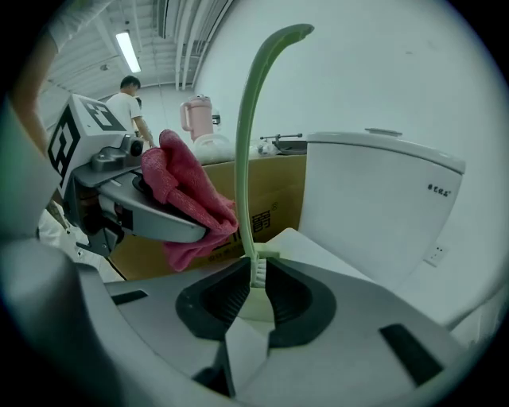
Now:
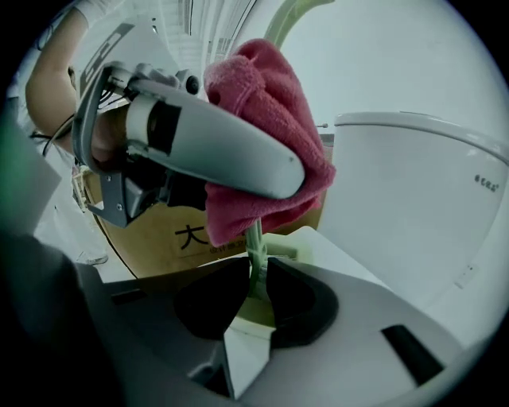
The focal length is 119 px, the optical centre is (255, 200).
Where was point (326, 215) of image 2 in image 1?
[305, 216]
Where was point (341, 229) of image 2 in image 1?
[318, 227]
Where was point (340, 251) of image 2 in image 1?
[319, 246]
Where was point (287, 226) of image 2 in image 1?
[274, 228]
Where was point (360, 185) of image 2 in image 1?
[330, 193]
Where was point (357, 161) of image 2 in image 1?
[327, 173]
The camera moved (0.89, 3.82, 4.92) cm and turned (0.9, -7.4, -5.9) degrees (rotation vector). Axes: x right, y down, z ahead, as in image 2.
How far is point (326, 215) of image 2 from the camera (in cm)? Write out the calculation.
Same point in image 1: (305, 216)
Lens distortion: too large to triangulate
Depth by eye ≈ 30.3 cm
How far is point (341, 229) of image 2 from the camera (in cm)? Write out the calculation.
Same point in image 1: (318, 227)
Lens distortion: too large to triangulate
Depth by eye ≈ 25.6 cm
